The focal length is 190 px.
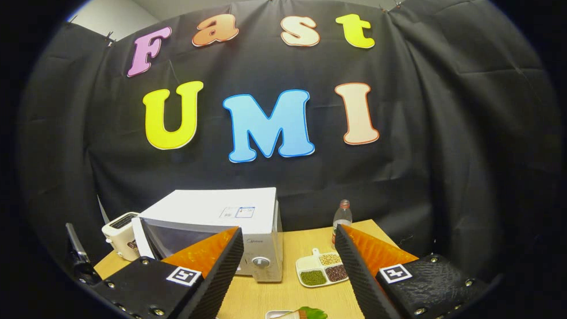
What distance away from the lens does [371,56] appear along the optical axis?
66.6 centimetres

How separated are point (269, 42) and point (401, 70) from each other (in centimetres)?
65.0

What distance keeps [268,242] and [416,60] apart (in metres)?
1.065

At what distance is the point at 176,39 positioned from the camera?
1.912ft

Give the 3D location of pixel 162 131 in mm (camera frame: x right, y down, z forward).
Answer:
(-512, -128, 645)

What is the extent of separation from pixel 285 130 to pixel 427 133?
69.2 centimetres

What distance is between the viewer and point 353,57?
666 millimetres

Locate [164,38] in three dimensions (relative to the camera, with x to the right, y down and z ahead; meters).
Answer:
(-0.606, -0.678, 0.571)

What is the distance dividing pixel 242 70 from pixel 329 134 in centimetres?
45.9

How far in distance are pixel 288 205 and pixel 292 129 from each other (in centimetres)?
34.2

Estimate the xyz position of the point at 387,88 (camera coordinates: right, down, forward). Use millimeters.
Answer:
(479, -365, 689)

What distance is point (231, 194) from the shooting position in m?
0.600

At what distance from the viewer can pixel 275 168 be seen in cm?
70.7

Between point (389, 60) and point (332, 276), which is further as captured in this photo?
point (389, 60)

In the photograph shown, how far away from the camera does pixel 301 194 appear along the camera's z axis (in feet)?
2.369

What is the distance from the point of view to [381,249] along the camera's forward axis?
0.095m

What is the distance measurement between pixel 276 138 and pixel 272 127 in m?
0.052

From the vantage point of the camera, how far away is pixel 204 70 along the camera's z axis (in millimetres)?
632

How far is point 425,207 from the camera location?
693 mm

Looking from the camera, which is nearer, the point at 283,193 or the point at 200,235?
the point at 200,235

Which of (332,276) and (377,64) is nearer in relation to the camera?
(332,276)
